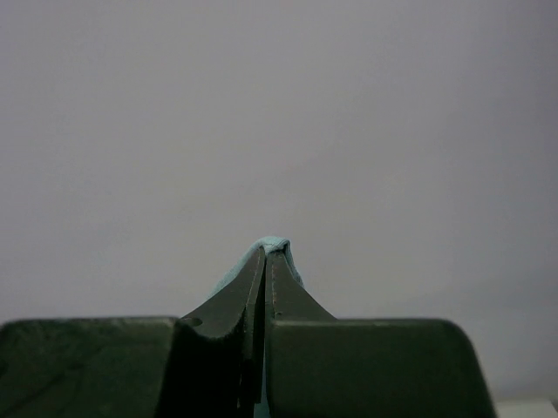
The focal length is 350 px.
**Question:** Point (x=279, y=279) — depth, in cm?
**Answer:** 10.6 centimeters, roughly.

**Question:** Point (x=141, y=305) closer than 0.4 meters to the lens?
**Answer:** no

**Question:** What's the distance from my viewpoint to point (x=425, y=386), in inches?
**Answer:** That's 1.2 inches.

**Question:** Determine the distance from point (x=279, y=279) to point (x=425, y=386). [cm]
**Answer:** That's roughly 7.7 centimeters.

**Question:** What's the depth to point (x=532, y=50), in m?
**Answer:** Its depth is about 0.464 meters.

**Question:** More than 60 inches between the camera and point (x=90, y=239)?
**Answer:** no

